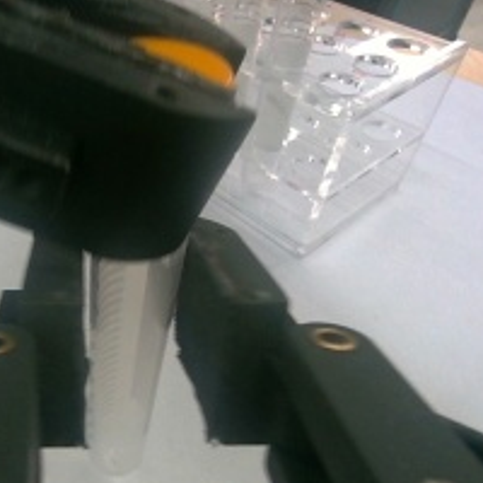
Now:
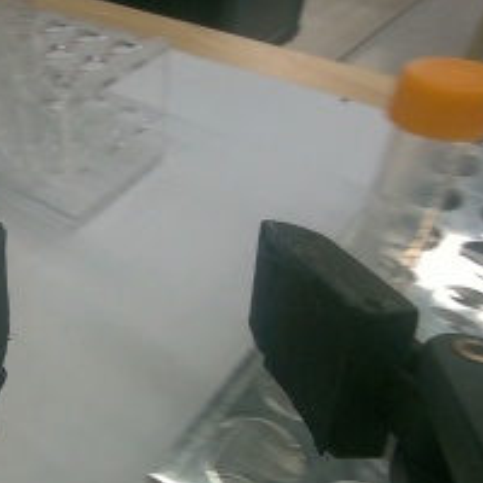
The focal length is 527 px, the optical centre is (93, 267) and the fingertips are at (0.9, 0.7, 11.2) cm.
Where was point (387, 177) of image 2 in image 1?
out of view
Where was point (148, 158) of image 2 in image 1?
[386, 185]
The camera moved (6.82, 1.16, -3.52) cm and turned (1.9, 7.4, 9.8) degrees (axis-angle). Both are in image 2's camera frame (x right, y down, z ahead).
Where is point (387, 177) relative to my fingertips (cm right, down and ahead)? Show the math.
Same point in image 1: out of view, so can't triangulate
Estimated depth ≈ 12.6 cm
Right of the camera = (x − centre x) × depth / focal length = (387 − 93) × 12.6 / 527 = 7.0 cm
Down from the camera = (y − centre y) × depth / focal length = (177 − 267) × 12.6 / 527 = -2.2 cm
Offset = (right, down, depth) − fingertips = (7.0, -2.2, 12.6) − (0.9, 0.7, 11.2) = (6.1, -2.9, 1.4) cm
Between the fingers? no
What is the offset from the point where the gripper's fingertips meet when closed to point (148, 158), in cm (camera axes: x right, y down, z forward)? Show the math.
Same point in image 1: (386, 185)
Lens distortion: small
Corrected for the turn = (386, 185) rotated by (-1.9, -7.4, -9.8) degrees = (286, 167)
Disparity in x = 286 − 148 = 138 px
Pixels from centre = 286 − 93 = 193 px
Depth = (focal length × move right − pixels from centre × move ahead) / disparity = (527 × 6.82 − 193 × (-3.52)) / 138 = (3594.14 − (-679.36)) / 138 = 4273.5 / 138 = 31.0 cm
Right of the camera = (x − centre x) × depth / focal length = (148 − 93) × 31.0 / 527 = 3.2 cm
Down from the camera = (y − centre y) × depth / focal length = (158 − 267) × 31.0 / 527 = -6.4 cm
Offset = (right, down, depth) − fingertips = (3.2, -6.4, 31.0) − (0.9, 0.7, 11.2) = (2.3, -7.1, 19.8) cm
Between the fingers? no
